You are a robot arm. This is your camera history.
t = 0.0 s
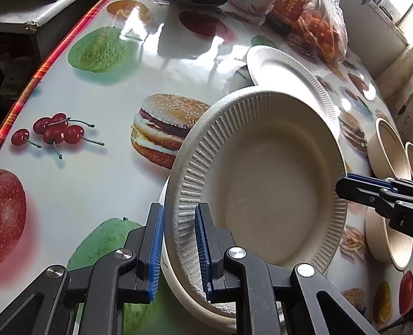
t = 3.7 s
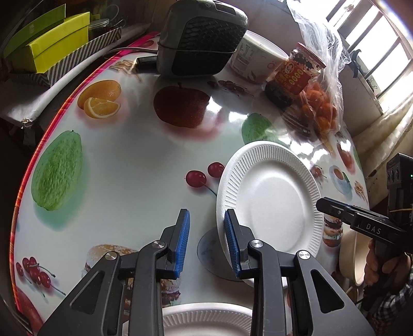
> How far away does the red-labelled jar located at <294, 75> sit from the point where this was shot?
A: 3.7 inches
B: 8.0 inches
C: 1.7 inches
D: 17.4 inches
B
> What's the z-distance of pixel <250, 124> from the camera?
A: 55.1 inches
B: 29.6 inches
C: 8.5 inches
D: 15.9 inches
C
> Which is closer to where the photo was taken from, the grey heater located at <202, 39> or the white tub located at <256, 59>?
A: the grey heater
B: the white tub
A
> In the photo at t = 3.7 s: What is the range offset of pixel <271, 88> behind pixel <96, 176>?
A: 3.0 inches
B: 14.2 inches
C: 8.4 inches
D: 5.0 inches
D
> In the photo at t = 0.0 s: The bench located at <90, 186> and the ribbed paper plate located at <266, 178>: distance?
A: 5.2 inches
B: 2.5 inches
A
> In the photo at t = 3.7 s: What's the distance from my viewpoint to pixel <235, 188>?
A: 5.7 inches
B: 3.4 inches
A
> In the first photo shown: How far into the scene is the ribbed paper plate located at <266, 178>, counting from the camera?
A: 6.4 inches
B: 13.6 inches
A
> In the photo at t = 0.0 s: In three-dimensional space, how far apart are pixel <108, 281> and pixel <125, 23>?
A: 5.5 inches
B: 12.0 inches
B
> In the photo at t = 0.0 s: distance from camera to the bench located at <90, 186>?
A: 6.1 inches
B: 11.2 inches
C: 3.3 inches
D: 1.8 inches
A
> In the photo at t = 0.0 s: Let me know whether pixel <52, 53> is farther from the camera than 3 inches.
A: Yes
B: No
A
